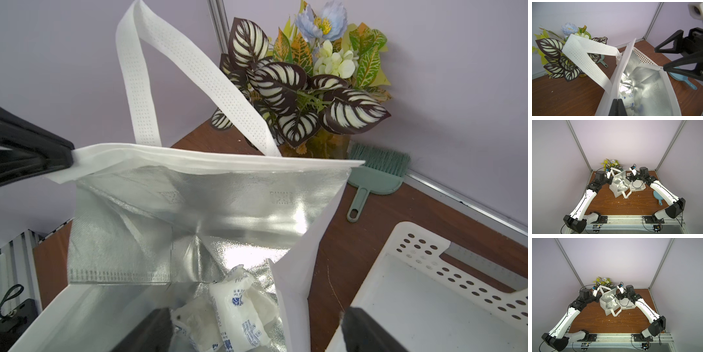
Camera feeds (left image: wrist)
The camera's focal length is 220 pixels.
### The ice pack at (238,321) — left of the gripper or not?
yes

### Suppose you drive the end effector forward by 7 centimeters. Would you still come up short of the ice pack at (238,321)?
yes

